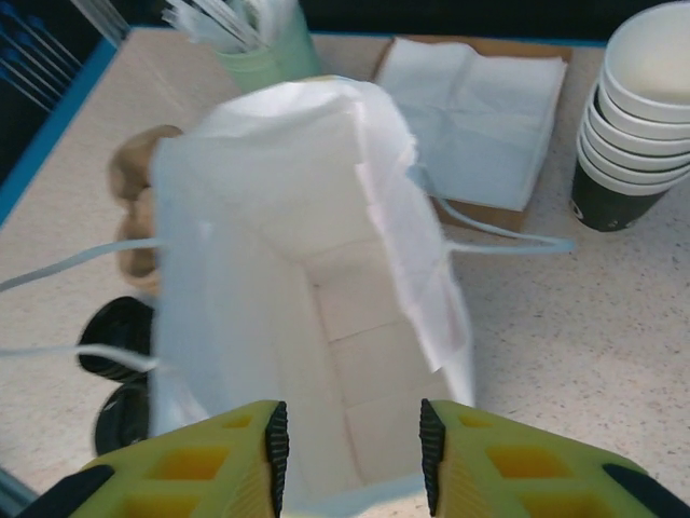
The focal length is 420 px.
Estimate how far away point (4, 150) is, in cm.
72.0
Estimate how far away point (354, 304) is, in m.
0.457
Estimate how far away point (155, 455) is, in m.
0.067
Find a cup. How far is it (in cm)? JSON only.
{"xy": [288, 59], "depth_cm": 44.6}
